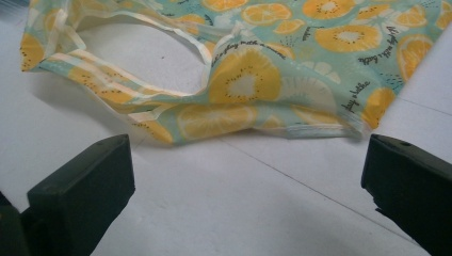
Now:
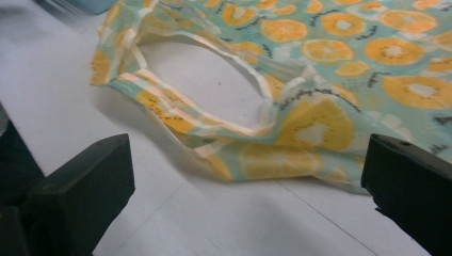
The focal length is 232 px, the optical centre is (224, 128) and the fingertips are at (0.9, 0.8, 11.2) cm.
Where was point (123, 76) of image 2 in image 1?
[54, 56]
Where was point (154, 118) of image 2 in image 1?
[92, 95]
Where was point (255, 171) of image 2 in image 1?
[194, 130]
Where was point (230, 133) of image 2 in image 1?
[166, 97]
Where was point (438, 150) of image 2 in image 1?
[362, 88]
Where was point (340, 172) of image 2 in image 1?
[275, 119]
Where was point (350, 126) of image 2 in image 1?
[276, 72]
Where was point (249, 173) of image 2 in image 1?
[189, 133]
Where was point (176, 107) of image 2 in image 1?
[114, 81]
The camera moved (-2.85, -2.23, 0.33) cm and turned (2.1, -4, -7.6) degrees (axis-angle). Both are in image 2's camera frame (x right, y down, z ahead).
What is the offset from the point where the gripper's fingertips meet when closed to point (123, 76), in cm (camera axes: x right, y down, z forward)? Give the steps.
Match in image 1: (54, 56)
Lens distortion: small
With the camera's turn undone = (54, 56) rotated by (-2.1, 4, 7.6) degrees = (89, 49)
Parallax in x = 89 - 123 = -34 px
Pixels from centre = 89 - 224 = -135 px
Depth = (focal length · move right - pixels from centre · move ahead) / parallax = (232 · (-2.85) - (-135) · 0.33) / (-34) = (-661.2 - (-44.55)) / (-34) = -616.65 / (-34) = 18.1 cm
Right of the camera = (x - centre x) · depth / focal length = (123 - 224) · 18.1 / 232 = -7.9 cm
Down from the camera = (y - centre y) · depth / focal length = (76 - 128) · 18.1 / 232 = -4.1 cm
From the fingertips = (right, down, depth) - fingertips = (-7.9, -4.1, 18.1) - (0.9, 0.8, 11.2) = (-8.8, -4.9, 6.9) cm
Between the fingers? no
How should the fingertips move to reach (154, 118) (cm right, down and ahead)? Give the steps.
Match in image 1: (92, 95)
Lens distortion: small
With the camera's turn undone = (92, 95) rotated by (-2.1, 4, 7.6) degrees = (118, 89)
Parallax in x = 118 - 154 = -36 px
Pixels from centre = 118 - 224 = -106 px
Depth = (focal length · move right - pixels from centre · move ahead) / parallax = (232 · (-2.85) - (-106) · 0.33) / (-36) = (-661.2 - (-34.98)) / (-36) = -626.22 / (-36) = 17.4 cm
Right of the camera = (x - centre x) · depth / focal length = (154 - 224) · 17.4 / 232 = -5.2 cm
Down from the camera = (y - centre y) · depth / focal length = (118 - 128) · 17.4 / 232 = -0.8 cm
From the fingertips = (right, down, depth) - fingertips = (-5.2, -0.8, 17.4) - (0.9, 0.8, 11.2) = (-6.1, -1.6, 6.2) cm
Between the fingers? no
